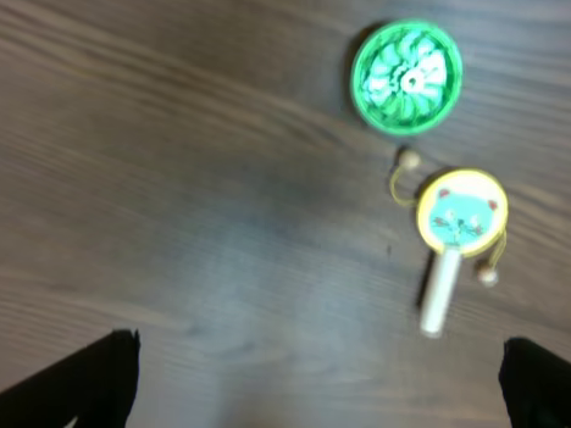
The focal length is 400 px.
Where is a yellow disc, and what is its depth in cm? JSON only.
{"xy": [463, 201], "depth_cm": 21.9}
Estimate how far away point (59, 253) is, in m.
0.24
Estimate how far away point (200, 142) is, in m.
0.22
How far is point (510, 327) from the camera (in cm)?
26.2
